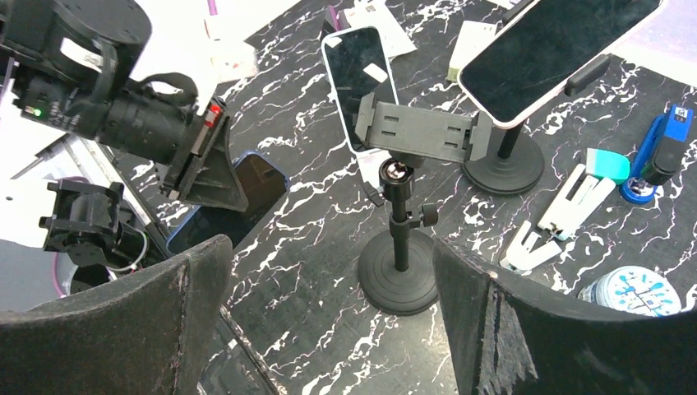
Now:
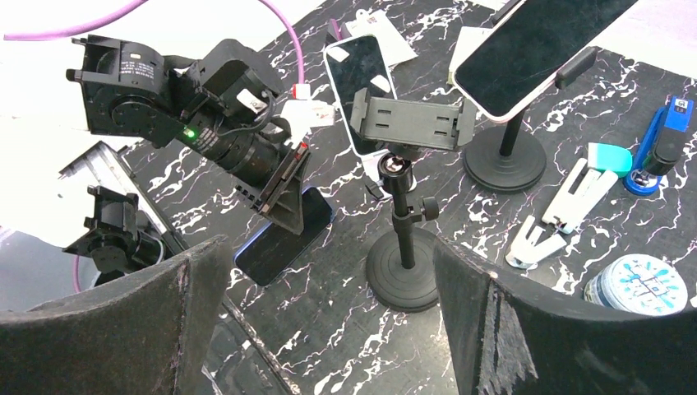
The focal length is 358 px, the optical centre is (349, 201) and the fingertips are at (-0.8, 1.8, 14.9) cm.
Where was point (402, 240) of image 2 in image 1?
[397, 244]
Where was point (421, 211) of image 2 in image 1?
[419, 216]
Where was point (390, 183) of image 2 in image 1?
[390, 190]
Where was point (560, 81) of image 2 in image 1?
[570, 88]
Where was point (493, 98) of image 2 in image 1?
[500, 102]
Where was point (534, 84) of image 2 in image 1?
[543, 90]
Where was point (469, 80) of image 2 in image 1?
[475, 81]
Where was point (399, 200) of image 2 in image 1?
[399, 206]
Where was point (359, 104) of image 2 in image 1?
[366, 111]
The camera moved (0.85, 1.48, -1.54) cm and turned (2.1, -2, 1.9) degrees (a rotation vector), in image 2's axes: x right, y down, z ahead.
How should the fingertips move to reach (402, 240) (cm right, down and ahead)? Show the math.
In image 1: (397, 244)
Lens distortion: small
With the camera's turn undone = (397, 244) rotated by (-2.1, 2, -1.9) degrees = (412, 256)
Disparity in y = 256 − 240 = 16 px
Pixels from centre = 256 − 201 = 55 px
Depth = (focal length × move down − pixels from centre × move ahead) / disparity = (358 × 1.48 − 55 × (-1.54)) / 16 = (529.84 − (-84.7)) / 16 = 614.54 / 16 = 38.4 cm
Right of the camera = (x − centre x) × depth / focal length = (402 − 349) × 38.4 / 358 = 5.7 cm
Down from the camera = (y − centre y) × depth / focal length = (240 − 201) × 38.4 / 358 = 4.2 cm
From the fingertips = (right, down, depth) − fingertips = (5.7, 4.2, 38.4) − (-0.8, 1.8, 14.9) = (6.5, 2.4, 23.5) cm
Between the fingers? no
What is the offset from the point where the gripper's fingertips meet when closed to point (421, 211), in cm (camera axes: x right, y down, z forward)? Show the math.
In image 1: (419, 216)
Lens distortion: small
With the camera's turn undone = (419, 216) rotated by (-2.1, 2, -1.9) degrees = (433, 227)
Disparity in y = 227 − 211 = 16 px
Pixels from centre = 227 − 201 = 26 px
Depth = (focal length × move down − pixels from centre × move ahead) / disparity = (358 × 1.48 − 26 × (-1.54)) / 16 = (529.84 − (-40.04)) / 16 = 569.88 / 16 = 35.6 cm
Right of the camera = (x − centre x) × depth / focal length = (421 − 349) × 35.6 / 358 = 7.2 cm
Down from the camera = (y − centre y) × depth / focal length = (211 − 201) × 35.6 / 358 = 1.0 cm
From the fingertips = (right, down, depth) − fingertips = (7.2, 1.0, 35.6) − (-0.8, 1.8, 14.9) = (8.0, -0.8, 20.7) cm
Between the fingers? no
